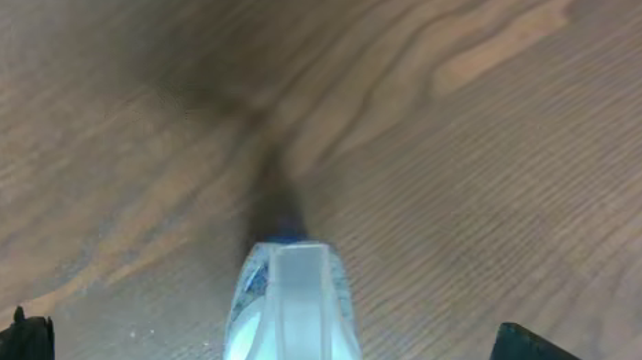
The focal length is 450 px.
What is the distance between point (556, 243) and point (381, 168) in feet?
0.372

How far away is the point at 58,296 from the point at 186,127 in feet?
0.397

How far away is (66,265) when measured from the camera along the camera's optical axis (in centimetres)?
23.8

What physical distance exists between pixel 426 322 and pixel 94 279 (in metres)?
0.193

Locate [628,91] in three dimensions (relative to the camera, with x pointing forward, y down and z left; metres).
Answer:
(0.297, -0.054, -0.188)

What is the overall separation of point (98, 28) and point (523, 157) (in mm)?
266

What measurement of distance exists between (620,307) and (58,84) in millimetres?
358

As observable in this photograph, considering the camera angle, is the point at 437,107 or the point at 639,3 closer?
the point at 437,107

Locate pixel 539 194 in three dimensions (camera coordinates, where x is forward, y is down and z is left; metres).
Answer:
(0.281, 0.009, -0.129)

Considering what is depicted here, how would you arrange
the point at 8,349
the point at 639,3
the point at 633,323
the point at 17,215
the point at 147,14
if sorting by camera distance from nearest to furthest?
the point at 8,349, the point at 17,215, the point at 147,14, the point at 633,323, the point at 639,3

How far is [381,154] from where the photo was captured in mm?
270

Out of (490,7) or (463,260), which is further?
(490,7)

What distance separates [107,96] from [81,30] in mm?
44

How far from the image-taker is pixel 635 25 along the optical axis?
0.995 feet

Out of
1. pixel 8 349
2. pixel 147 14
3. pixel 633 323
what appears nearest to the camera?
pixel 8 349

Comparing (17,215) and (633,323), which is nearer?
(17,215)

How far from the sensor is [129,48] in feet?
0.840

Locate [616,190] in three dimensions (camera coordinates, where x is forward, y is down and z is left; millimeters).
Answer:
(289, 7, -177)

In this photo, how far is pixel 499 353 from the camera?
0.316ft

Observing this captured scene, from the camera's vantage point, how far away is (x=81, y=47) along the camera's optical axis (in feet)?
0.827

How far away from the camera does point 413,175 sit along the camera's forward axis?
10.68 inches

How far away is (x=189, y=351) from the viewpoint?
0.795 feet

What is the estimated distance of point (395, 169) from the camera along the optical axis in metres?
0.270
